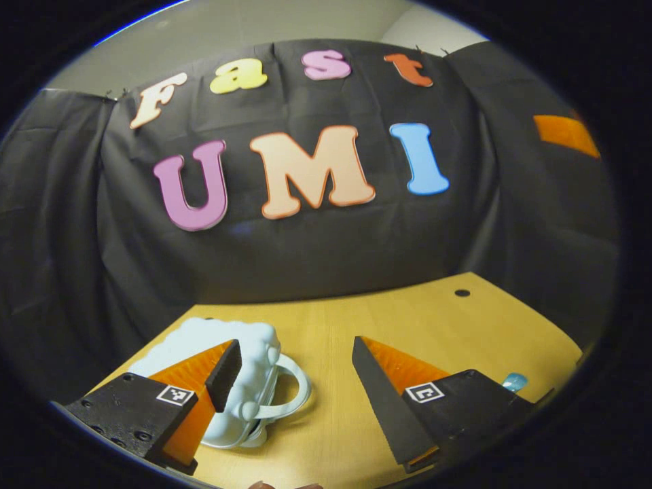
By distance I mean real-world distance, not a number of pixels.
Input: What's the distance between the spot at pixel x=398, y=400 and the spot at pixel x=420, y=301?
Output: approx. 0.555 m
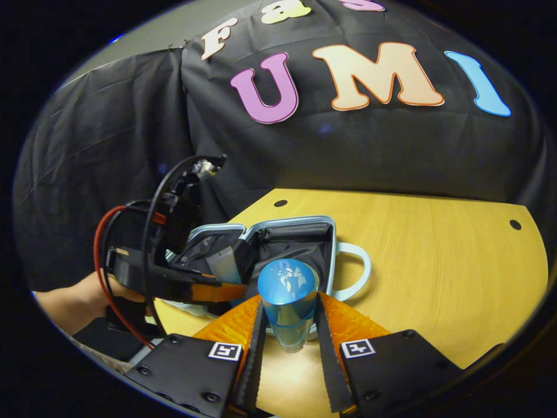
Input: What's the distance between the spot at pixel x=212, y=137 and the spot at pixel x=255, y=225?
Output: approx. 0.634 m
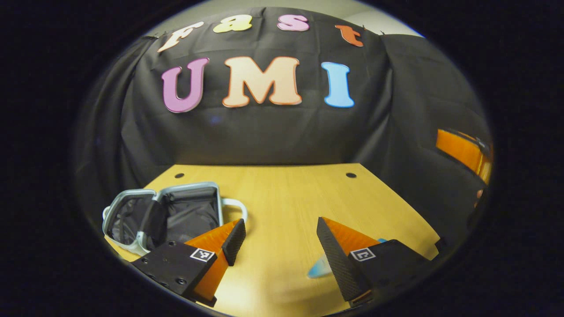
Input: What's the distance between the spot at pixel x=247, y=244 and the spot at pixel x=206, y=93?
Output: approx. 0.670 m
